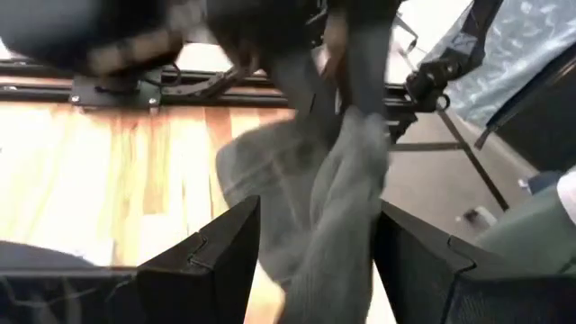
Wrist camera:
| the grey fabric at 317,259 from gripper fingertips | 2.4 cm |
